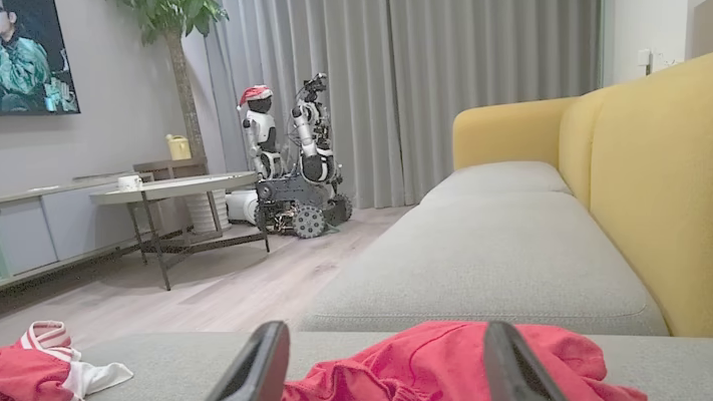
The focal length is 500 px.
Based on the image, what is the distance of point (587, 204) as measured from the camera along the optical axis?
1.622 metres

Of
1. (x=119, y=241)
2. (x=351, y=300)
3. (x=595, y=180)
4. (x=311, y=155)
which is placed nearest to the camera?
(x=351, y=300)

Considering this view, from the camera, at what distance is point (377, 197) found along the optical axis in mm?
4105

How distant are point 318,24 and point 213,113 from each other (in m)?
1.129

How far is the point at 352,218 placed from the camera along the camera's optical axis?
3.670 meters

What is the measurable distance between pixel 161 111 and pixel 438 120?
2007 millimetres

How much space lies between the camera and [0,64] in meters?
2.558

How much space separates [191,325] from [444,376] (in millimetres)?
1633

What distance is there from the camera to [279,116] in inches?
168.13

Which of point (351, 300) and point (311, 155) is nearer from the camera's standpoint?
point (351, 300)

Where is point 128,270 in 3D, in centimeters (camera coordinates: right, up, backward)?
(-126.4, -38.9, -277.7)

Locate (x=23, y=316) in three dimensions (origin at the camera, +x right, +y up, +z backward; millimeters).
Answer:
(-1439, -496, -2122)

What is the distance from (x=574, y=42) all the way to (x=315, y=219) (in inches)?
84.72

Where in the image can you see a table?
[177, 190]

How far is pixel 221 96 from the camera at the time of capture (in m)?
4.405

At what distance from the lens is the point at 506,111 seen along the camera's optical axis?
2.922 m

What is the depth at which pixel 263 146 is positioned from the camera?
12.975 feet

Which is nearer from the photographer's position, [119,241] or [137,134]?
[119,241]
